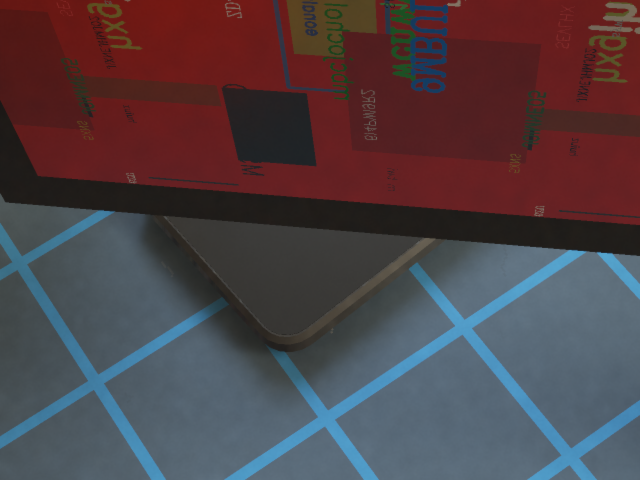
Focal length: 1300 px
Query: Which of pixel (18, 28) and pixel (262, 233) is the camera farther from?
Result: pixel (262, 233)
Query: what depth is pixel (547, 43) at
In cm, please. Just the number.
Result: 16.6
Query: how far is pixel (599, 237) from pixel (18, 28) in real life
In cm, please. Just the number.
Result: 9.6
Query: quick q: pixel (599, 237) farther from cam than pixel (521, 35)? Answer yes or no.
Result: Yes.
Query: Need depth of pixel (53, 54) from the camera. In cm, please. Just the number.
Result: 18.3
